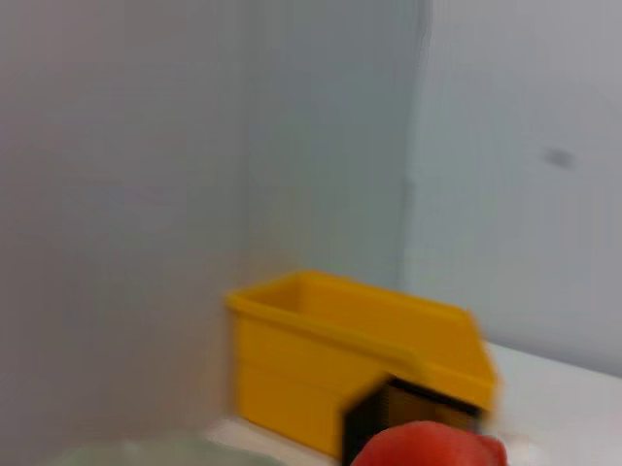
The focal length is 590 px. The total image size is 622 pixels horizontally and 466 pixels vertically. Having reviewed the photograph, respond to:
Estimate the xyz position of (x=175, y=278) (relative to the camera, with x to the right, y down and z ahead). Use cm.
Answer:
(-10.3, 3.4, 47.3)

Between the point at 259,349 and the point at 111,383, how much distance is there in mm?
140

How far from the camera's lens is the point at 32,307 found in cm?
36.5

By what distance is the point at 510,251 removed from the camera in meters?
0.834

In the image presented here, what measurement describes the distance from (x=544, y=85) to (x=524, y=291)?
28.0 centimetres

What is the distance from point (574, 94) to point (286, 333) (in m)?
0.516

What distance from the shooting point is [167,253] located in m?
0.461

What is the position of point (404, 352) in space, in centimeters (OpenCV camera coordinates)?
(7.5, 8.9, 44.7)

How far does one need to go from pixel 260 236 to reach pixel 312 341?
0.124 m

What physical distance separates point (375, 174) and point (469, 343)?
29.2 centimetres

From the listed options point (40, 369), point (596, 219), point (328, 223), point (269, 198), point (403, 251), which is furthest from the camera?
point (403, 251)

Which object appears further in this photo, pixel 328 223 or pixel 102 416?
pixel 328 223

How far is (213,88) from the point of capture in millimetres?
475

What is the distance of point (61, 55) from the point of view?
354 mm

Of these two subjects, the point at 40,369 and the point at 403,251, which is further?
the point at 403,251

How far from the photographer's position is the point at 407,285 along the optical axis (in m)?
0.915

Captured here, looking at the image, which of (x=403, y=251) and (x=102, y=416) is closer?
(x=102, y=416)

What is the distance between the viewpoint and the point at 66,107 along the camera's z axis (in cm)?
36.3

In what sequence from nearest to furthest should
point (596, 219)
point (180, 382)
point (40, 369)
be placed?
point (40, 369)
point (180, 382)
point (596, 219)

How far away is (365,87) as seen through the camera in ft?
2.333

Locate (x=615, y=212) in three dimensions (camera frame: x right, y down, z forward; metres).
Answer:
(0.398, -0.030, 0.766)

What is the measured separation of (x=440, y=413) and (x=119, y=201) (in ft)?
0.861

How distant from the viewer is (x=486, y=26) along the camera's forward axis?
79.9 centimetres
